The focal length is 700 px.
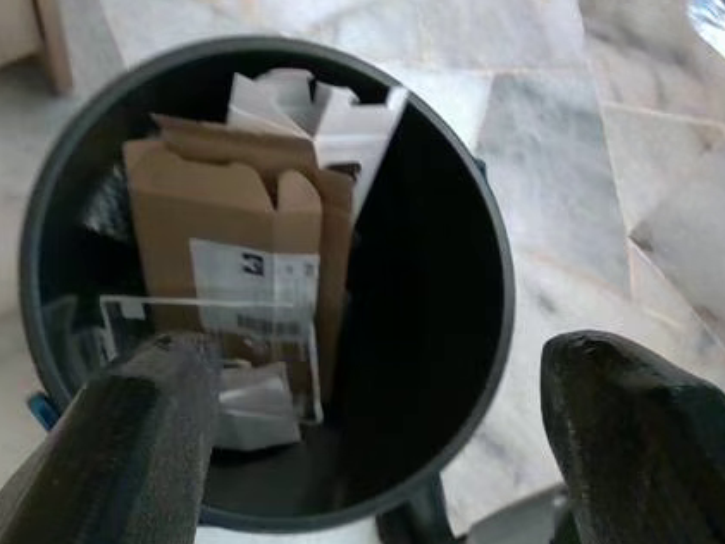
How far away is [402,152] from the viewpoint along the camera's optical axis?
1.543 feet

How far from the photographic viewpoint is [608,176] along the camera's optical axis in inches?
32.94

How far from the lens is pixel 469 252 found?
0.469 meters

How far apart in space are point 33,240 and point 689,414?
0.344 meters

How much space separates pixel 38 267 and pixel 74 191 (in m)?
0.065

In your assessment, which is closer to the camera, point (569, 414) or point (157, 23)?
point (569, 414)

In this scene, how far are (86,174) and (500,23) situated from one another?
0.590 m

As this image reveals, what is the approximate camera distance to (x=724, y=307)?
33.43 inches

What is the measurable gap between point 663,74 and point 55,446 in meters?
0.966

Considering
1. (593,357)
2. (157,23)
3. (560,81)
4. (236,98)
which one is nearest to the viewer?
(593,357)

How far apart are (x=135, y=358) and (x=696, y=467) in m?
0.059

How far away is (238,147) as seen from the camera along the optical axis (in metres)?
0.434

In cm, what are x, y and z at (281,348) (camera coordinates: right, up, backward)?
(-6.5, -6.1, -54.6)

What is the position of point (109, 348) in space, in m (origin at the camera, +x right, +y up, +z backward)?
(-0.202, -0.061, -0.542)

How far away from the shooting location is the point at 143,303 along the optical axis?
1.744ft

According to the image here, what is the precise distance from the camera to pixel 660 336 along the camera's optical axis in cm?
80.8

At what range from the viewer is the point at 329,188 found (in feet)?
1.468

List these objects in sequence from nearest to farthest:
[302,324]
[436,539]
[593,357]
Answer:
[593,357], [302,324], [436,539]

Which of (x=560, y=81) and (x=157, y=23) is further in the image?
(x=560, y=81)

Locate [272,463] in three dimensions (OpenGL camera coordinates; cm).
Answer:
(-7.0, -14.9, -53.1)

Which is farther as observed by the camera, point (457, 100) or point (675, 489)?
point (457, 100)

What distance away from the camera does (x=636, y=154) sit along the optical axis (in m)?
0.858

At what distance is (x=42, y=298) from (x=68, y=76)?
0.358 m
